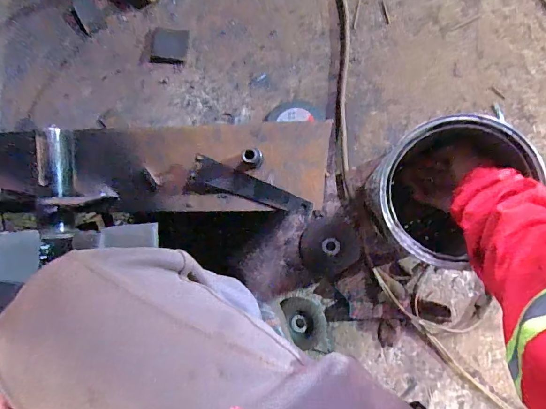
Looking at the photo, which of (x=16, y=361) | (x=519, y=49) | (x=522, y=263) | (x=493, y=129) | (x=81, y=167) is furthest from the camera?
(x=519, y=49)

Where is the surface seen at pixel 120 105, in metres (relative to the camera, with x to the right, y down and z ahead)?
(-0.264, -0.171, 0.642)

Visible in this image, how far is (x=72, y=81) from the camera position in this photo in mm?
660

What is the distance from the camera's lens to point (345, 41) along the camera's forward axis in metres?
0.60

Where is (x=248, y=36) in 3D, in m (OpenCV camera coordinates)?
(-0.040, -0.282, 0.621)

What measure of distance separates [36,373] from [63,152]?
11.48 inches

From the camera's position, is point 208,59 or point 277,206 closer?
point 277,206

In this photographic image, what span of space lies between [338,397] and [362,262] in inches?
14.45

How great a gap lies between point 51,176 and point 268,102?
346mm

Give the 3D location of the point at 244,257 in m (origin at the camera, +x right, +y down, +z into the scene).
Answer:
(-0.049, 0.089, 0.628)

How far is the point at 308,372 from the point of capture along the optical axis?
0.850 ft

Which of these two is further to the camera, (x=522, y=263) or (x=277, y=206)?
(x=277, y=206)

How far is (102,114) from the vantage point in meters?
0.64

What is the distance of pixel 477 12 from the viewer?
0.58m

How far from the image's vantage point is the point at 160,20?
63.3 cm

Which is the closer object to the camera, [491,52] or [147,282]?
[147,282]

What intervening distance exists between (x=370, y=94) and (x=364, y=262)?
10.68 inches

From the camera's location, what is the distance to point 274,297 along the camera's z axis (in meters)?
0.62

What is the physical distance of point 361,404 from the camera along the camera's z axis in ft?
0.84

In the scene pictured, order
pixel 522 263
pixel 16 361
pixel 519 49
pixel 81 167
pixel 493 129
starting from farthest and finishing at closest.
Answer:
pixel 519 49, pixel 81 167, pixel 493 129, pixel 522 263, pixel 16 361

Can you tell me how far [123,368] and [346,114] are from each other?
0.50 m

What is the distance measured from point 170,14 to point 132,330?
57.7 centimetres

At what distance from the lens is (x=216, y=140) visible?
42.2 cm
